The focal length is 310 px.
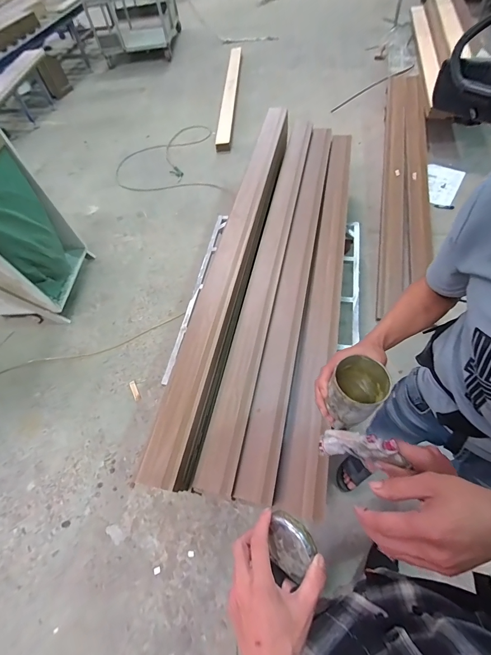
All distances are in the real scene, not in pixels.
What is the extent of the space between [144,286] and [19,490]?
1225 mm

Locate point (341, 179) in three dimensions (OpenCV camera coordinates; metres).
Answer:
(0.543, -0.833, 1.759)

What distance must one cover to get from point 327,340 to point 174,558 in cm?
107.8

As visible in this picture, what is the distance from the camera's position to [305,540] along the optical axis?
37.6 centimetres

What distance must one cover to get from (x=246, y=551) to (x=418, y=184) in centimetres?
235.2

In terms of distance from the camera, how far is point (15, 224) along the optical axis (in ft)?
5.203

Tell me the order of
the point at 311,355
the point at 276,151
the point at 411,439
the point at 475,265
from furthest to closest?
1. the point at 276,151
2. the point at 311,355
3. the point at 411,439
4. the point at 475,265

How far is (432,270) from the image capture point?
0.580 m

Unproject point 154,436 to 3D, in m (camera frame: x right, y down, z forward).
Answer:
(-0.281, 0.338, 0.967)

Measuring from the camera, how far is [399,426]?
0.805 m

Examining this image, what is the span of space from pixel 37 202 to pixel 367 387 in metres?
1.959

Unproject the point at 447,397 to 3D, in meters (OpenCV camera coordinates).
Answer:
(0.401, 0.138, 0.620)

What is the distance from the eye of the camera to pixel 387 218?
2.050m

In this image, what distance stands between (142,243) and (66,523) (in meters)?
1.712

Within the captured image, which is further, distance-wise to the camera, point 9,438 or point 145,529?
point 9,438

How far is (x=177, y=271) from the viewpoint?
199.3 cm

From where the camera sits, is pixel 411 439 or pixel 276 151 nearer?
pixel 411 439

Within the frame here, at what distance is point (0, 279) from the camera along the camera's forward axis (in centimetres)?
158.0

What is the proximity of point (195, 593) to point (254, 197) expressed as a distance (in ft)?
5.524

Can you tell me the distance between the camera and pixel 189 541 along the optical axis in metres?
1.268

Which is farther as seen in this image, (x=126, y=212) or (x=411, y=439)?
(x=126, y=212)

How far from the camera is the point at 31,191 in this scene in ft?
5.453

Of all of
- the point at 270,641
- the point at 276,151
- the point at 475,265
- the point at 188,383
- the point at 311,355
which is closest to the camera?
the point at 270,641
